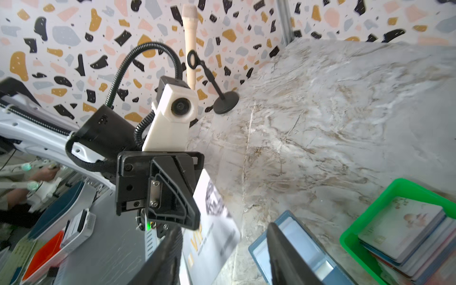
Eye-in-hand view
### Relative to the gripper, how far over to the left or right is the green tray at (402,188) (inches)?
10.2 in right

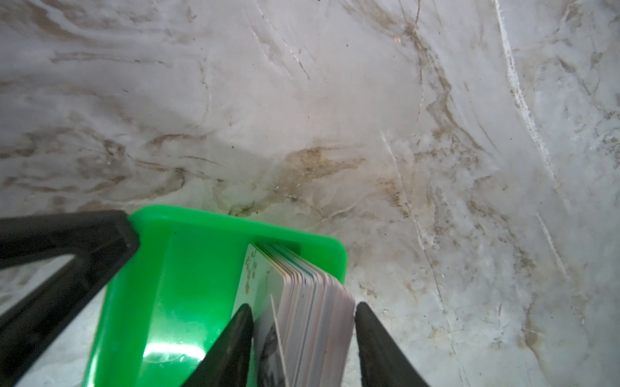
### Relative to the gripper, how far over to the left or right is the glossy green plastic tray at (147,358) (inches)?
3.2 in left

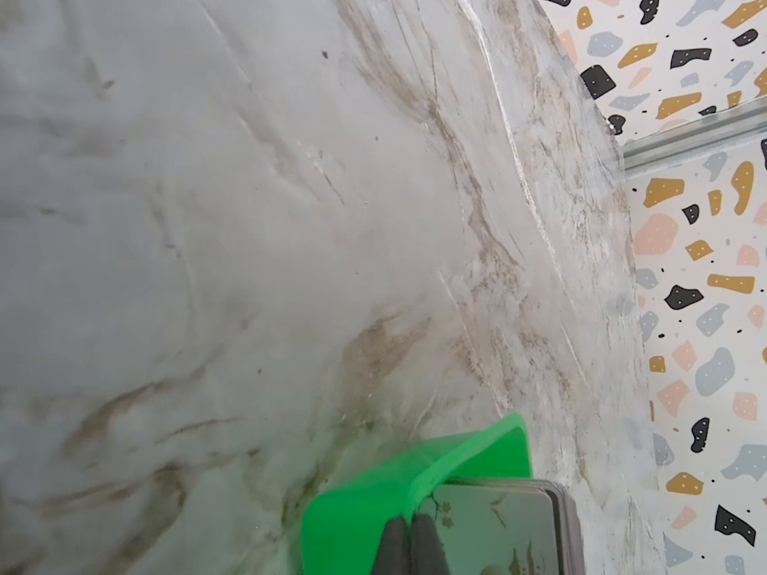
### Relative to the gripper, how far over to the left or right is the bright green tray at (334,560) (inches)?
0.8 in left

